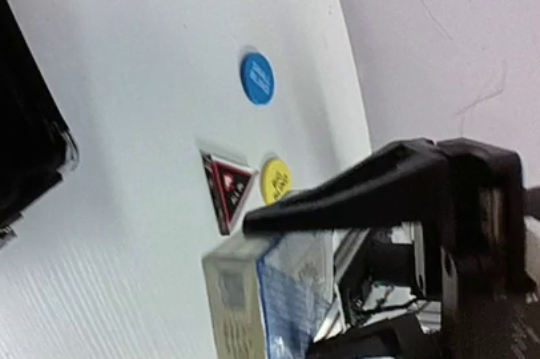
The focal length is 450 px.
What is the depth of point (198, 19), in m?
0.359
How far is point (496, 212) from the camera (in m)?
0.133
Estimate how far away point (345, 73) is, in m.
0.602
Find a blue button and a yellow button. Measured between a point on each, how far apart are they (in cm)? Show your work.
Blue button: at (258, 79), depth ~ 41.8 cm
Yellow button: at (275, 180), depth ~ 43.8 cm
Difference across the image ~ 9.7 cm
Depth difference = 43.8 - 41.8 = 2.0 cm
Straight-line distance = sqrt(difference across the image**2 + depth difference**2) = sqrt(9.7**2 + 2.0**2) = 9.9 cm
